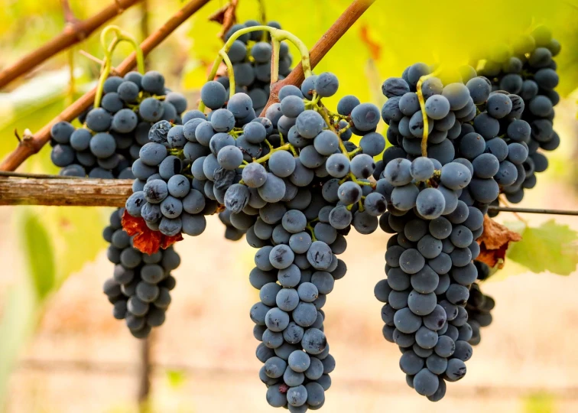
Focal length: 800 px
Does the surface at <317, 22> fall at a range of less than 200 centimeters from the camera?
Yes
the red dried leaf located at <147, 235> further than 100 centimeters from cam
No
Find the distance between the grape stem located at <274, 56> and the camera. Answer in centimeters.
47.0 centimeters
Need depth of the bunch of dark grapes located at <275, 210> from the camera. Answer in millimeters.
437 millimeters
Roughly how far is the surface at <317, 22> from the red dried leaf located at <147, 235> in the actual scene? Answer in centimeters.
31.2 centimeters
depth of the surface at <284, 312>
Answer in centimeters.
43.3 centimeters
